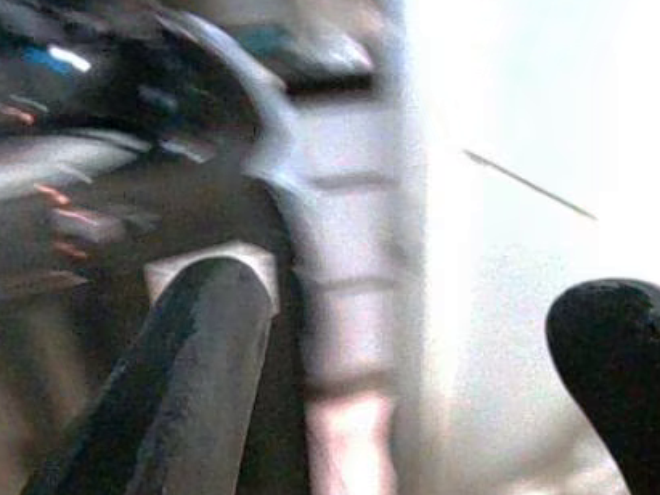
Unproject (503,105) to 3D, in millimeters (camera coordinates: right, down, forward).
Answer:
(90, -74, 335)

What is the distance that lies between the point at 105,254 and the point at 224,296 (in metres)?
0.302

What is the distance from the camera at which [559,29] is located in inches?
11.64

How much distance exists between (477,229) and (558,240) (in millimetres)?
63

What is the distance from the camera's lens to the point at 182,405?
0.216ft

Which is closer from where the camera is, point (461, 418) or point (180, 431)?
point (180, 431)

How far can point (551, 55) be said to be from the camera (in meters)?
0.303

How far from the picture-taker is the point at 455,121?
1.188ft

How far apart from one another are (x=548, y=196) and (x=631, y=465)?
0.251 m

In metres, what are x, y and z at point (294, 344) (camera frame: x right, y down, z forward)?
(-0.024, 0.066, 0.442)

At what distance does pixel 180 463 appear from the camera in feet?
0.207

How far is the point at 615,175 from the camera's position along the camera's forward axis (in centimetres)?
27.7

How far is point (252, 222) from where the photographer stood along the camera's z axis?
15.98 inches

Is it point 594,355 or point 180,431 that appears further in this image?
point 594,355

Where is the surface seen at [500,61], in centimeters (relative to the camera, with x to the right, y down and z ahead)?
(8.8, -9.6, 33.2)

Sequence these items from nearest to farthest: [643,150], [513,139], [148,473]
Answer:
1. [148,473]
2. [643,150]
3. [513,139]

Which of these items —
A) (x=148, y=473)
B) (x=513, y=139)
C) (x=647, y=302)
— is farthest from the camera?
(x=513, y=139)

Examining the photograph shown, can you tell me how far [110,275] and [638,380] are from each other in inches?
13.27

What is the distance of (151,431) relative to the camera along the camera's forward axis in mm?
62

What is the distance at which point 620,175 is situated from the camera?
0.274 meters

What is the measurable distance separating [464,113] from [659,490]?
0.304 metres

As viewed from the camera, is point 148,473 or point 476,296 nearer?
point 148,473

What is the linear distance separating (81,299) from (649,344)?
0.347 meters
